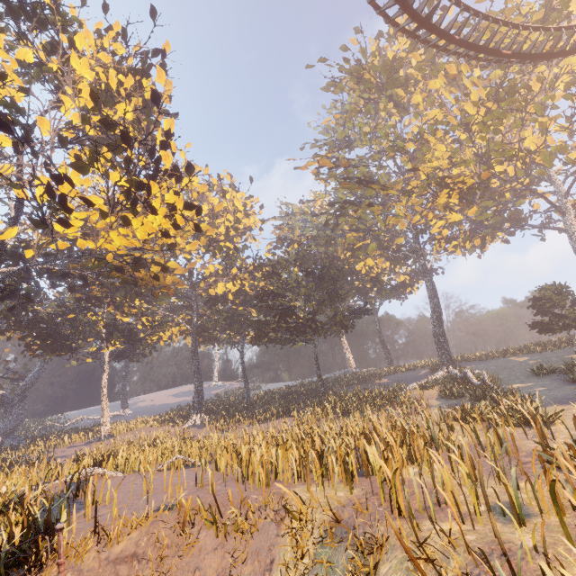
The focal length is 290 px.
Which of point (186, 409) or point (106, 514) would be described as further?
point (186, 409)

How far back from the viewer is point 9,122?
12414mm

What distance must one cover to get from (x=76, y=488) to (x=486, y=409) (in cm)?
1857

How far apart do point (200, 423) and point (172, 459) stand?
2153 cm

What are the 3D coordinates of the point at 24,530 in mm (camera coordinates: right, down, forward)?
(-5934, 5468, 6492)

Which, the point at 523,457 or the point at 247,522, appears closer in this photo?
the point at 247,522

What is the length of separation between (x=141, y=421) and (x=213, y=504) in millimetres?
38845

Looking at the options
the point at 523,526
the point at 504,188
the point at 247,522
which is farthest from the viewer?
the point at 504,188

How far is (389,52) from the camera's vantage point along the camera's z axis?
3231cm

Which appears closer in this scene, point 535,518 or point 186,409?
point 535,518

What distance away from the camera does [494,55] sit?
59.1 ft

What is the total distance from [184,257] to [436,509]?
34.1 m

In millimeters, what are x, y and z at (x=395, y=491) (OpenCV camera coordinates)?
(2131, 4040, 5707)

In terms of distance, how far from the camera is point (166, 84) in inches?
866

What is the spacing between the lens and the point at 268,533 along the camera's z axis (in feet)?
22.9

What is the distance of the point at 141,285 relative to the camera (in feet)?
81.9

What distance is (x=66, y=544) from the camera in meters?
6.91

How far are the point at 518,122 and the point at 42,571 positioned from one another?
3362 centimetres

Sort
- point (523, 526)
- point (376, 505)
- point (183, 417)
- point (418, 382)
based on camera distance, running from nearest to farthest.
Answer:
point (523, 526), point (376, 505), point (418, 382), point (183, 417)

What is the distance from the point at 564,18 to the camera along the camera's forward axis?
22688mm

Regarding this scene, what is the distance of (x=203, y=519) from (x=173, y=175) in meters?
15.3

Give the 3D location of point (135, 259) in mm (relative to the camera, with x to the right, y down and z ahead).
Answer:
(-10875, -2021, 20531)

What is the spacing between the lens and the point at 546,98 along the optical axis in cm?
2000
